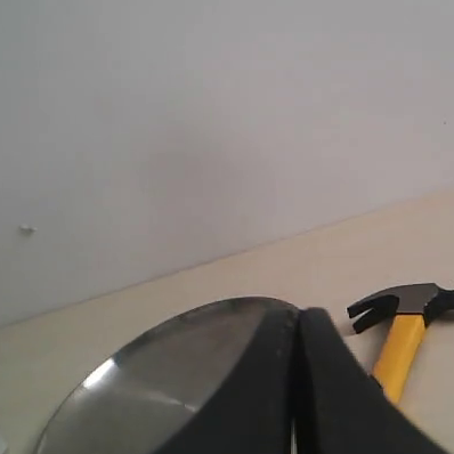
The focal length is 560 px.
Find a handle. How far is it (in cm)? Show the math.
Location: (404, 338)
Edges: (382, 349), (412, 361)
Size in pixels = √((412 − 382)² + (361 − 349)²) = 32 px
True size ≈ 2.3 cm
Distance = focal length × true size ÷ size in pixels = 560 × 2.3 ÷ 32 = 40.2 cm
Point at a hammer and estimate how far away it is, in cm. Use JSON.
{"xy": [414, 306], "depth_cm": 46.4}
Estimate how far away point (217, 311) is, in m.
0.604
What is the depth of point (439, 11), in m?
0.620
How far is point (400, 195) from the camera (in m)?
0.714
